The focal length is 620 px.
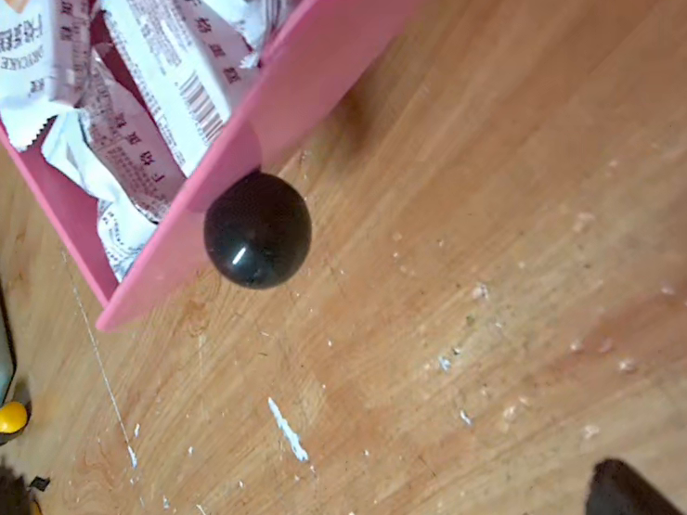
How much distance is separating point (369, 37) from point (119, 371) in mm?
307

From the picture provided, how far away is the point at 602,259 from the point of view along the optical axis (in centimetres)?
14.8

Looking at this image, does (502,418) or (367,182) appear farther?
(367,182)

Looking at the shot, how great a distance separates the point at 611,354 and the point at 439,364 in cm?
5.2

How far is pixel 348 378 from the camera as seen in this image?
8.80 inches

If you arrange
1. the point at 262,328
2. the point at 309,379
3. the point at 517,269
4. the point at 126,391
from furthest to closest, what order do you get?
1. the point at 126,391
2. the point at 262,328
3. the point at 309,379
4. the point at 517,269

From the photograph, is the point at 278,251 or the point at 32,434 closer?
the point at 278,251

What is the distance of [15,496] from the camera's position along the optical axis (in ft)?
0.319

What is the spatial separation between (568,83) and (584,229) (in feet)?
0.104

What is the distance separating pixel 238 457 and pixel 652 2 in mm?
233

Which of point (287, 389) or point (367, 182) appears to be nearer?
point (367, 182)

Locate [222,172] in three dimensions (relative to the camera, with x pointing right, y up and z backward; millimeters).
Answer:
(-32, 21, -157)

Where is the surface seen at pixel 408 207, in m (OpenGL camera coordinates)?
(0.019, 0.015, -0.190)

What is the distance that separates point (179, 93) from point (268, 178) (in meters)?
0.037

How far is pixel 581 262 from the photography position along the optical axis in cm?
15.2

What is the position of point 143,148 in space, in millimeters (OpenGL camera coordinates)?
(-69, 36, -207)

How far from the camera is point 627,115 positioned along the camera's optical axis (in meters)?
0.138

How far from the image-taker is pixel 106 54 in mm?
206

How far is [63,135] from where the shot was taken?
21.3 cm

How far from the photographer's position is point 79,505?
48.2 cm

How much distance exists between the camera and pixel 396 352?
0.668 ft

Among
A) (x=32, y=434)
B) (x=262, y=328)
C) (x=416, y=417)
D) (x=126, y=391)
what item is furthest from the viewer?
(x=32, y=434)

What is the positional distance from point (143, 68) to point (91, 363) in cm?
29.1
